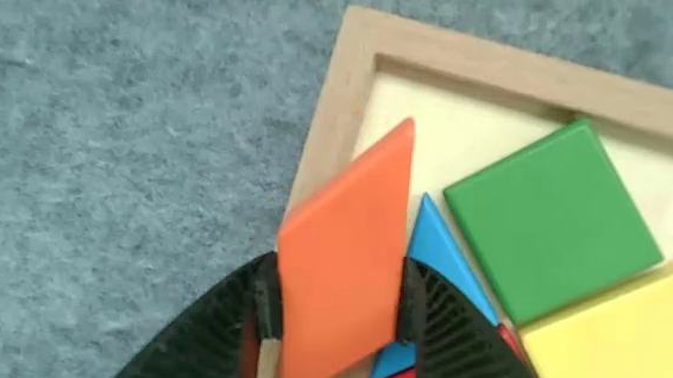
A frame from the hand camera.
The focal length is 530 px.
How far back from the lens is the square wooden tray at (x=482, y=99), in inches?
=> Roughly 5.0 in.
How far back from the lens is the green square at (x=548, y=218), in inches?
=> Roughly 4.7 in.
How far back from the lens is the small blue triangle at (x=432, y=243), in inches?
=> Roughly 4.9 in.
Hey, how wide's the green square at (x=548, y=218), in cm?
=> I'd put it at 3.5 cm.
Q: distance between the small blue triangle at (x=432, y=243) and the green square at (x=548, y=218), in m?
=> Around 0.026 m, point to point.
